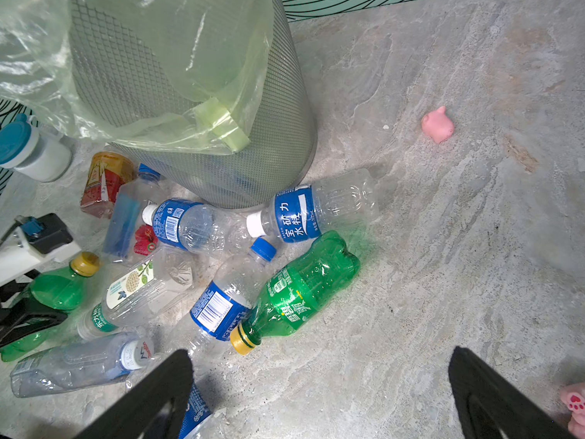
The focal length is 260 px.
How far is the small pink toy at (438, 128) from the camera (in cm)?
32.5
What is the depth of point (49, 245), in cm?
29.8
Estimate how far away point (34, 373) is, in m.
0.319
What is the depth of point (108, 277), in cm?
40.7
